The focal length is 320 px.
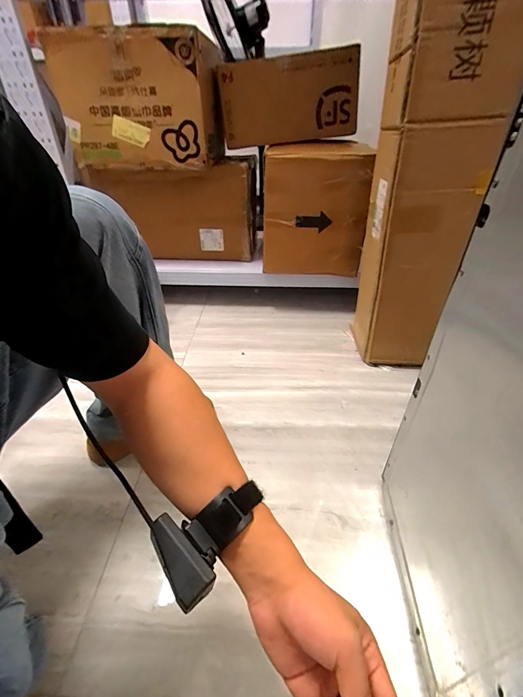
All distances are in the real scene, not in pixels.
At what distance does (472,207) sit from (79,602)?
0.98 metres

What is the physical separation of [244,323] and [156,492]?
2.042ft

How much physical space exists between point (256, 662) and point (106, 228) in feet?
1.90

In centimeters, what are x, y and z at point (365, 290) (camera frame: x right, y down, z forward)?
(34.2, -19.1, 106.2)

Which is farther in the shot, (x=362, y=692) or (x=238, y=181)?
(x=238, y=181)

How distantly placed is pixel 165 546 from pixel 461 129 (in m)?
0.80

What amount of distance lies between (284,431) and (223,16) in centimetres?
219.8

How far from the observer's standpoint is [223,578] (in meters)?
0.48

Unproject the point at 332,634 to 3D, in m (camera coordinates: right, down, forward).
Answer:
(0.049, 0.195, 0.219)

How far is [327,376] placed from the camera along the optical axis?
0.85m

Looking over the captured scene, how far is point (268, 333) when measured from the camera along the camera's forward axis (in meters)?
1.03

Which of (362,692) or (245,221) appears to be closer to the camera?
(362,692)

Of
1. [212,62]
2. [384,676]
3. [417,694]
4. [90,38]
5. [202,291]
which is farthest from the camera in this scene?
[202,291]

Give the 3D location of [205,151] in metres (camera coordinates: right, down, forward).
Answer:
(-0.157, -0.553, 0.904)

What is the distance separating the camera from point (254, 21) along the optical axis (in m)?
1.55

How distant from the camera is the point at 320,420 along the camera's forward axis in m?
0.73

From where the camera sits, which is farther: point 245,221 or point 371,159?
point 245,221

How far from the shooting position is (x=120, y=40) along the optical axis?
0.77 m

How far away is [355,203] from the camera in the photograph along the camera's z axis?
0.90 m

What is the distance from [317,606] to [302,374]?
64.5 cm

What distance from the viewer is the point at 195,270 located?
1153 mm

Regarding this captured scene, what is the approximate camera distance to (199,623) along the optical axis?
43.9 centimetres

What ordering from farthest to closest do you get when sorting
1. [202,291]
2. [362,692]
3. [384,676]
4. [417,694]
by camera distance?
[202,291] → [417,694] → [384,676] → [362,692]
